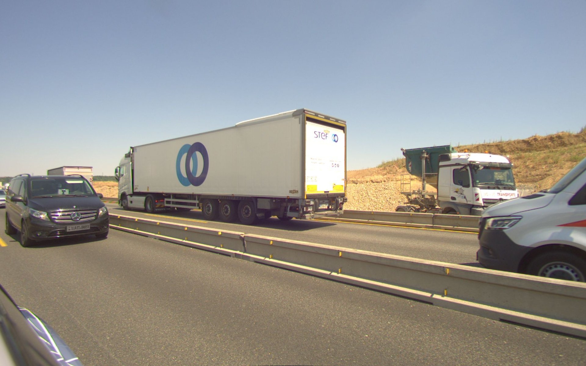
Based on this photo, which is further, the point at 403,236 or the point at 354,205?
the point at 354,205

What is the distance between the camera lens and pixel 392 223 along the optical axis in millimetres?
11286

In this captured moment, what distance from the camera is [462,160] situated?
42.4 ft

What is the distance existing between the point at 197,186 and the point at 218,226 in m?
2.76

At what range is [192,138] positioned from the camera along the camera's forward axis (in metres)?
14.2

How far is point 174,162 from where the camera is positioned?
1531 cm

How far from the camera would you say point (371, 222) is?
1187 centimetres

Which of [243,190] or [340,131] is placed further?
[243,190]

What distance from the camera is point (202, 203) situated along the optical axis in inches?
539

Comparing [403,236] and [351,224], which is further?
[351,224]

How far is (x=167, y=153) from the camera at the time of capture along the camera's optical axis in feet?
52.1

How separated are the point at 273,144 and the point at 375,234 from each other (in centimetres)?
449

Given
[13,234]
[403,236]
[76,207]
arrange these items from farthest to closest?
[13,234] > [76,207] > [403,236]

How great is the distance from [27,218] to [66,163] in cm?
2596

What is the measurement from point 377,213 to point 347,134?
138 inches

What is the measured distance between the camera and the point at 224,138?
1252cm

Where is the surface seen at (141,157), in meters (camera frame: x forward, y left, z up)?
(17.91, 8.63, 1.41)

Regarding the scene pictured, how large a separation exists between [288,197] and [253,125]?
122 inches

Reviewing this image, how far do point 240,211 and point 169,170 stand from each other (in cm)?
585

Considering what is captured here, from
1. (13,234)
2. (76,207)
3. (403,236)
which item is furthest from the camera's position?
(13,234)

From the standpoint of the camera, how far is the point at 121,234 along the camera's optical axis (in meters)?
9.90

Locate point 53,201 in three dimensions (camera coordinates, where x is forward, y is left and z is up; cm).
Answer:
(921, 710, -56)

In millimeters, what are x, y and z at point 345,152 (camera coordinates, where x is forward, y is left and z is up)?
(10039, -1867, 939)
